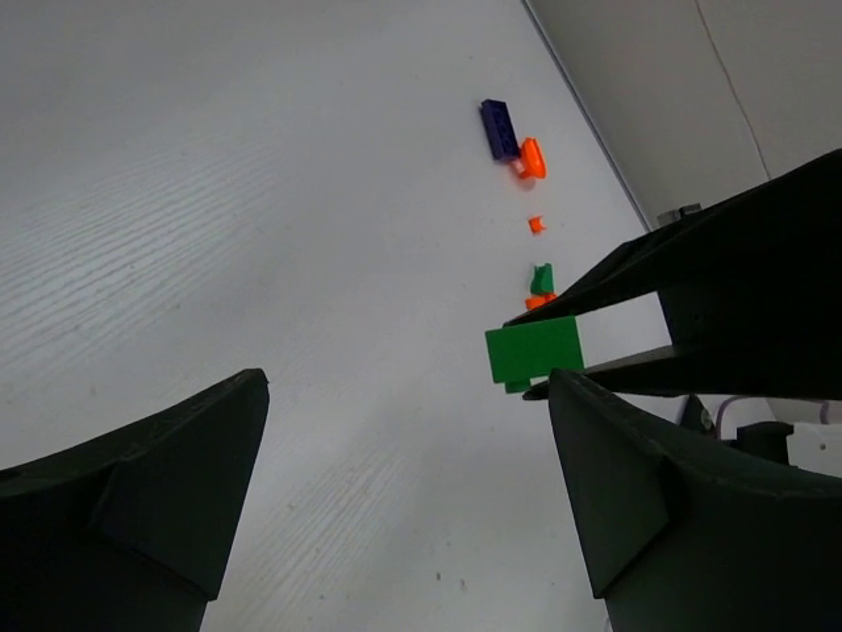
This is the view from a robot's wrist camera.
| the green brick located at (524,352) L-R distance from jaws | Right by 1.6 in. |
| TCP to the green brick located at (524,352) along tool axis | 0.9 in. |
